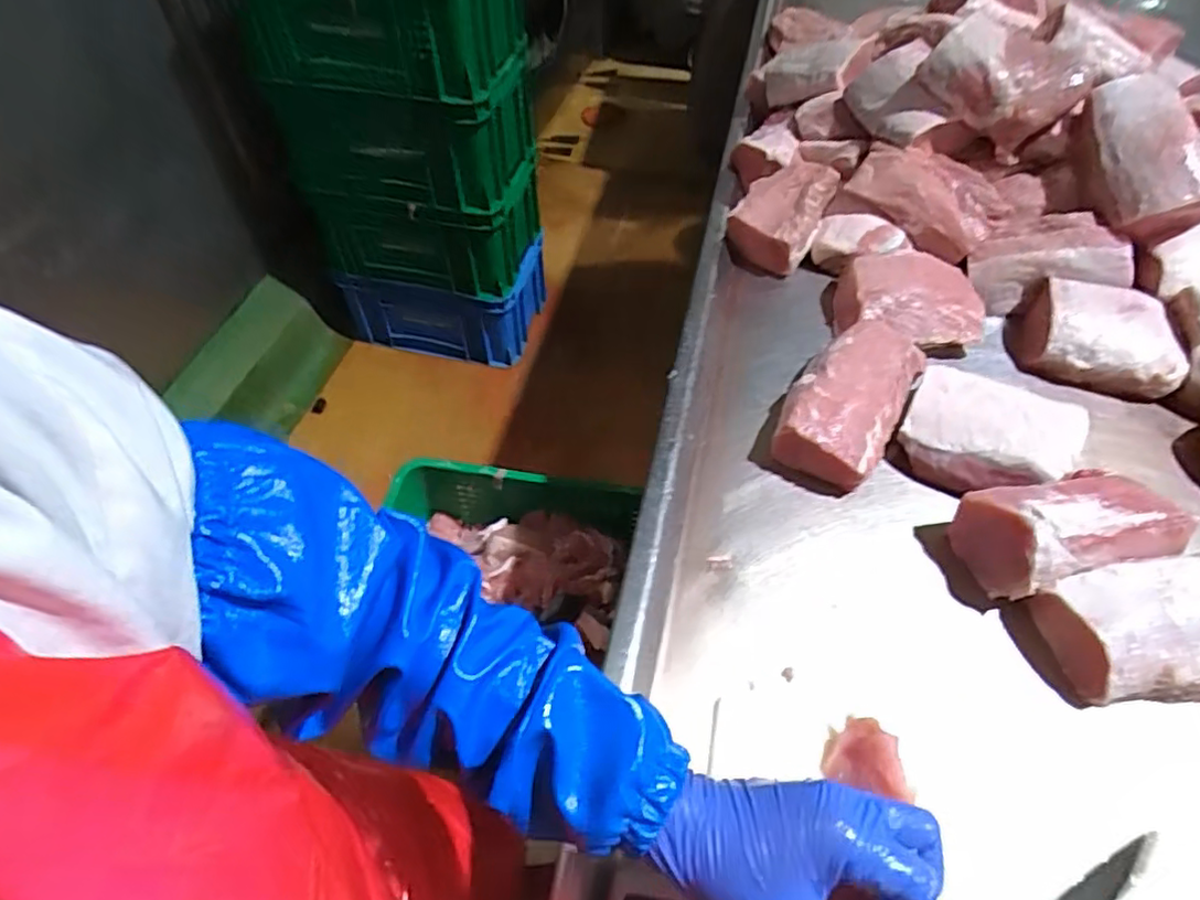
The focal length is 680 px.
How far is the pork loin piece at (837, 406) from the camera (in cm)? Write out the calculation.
Opposite edges: (885, 322), (812, 479)
Physical size ≈ 18.6 cm
Size in the image = √((885 − 812)² + (479 − 322)²) = 173 px
Distance from the camera = focal length × physical size ÷ size in the image = 680 × 18.6 ÷ 173 = 73.1 cm
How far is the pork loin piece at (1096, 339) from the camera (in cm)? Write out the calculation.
Opposite edges: (1006, 322), (1189, 365)
Physical size ≈ 21.4 cm
Size in the image = √((1189 − 1006)² + (365 − 322)²) = 188 px
Distance from the camera = focal length × physical size ÷ size in the image = 680 × 21.4 ÷ 188 = 77.4 cm
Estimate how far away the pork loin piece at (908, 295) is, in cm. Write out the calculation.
Opposite edges: (834, 288), (985, 315)
Physical size ≈ 18.5 cm
Size in the image = √((985 − 834)² + (315 − 288)²) = 153 px
Distance from the camera = focal length × physical size ÷ size in the image = 680 × 18.5 ÷ 153 = 82.2 cm
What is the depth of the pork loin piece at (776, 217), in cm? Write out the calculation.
Opposite edges: (804, 160), (752, 267)
Physical size ≈ 15.9 cm
Size in the image = √((804 − 752)² + (267 − 160)²) = 119 px
Distance from the camera = focal length × physical size ÷ size in the image = 680 × 15.9 ÷ 119 = 90.9 cm
